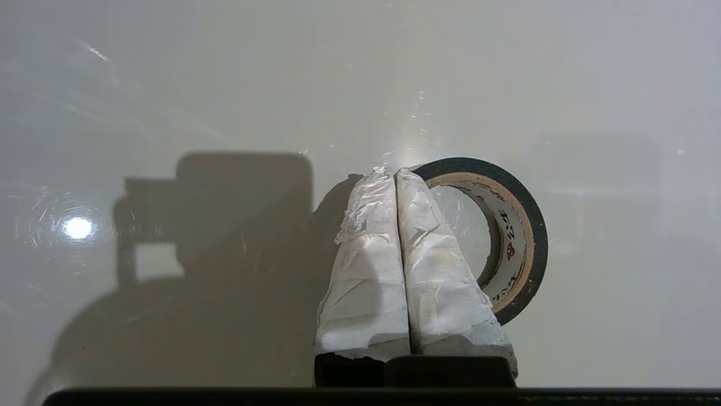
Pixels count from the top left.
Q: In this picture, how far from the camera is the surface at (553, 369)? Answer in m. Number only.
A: 0.218
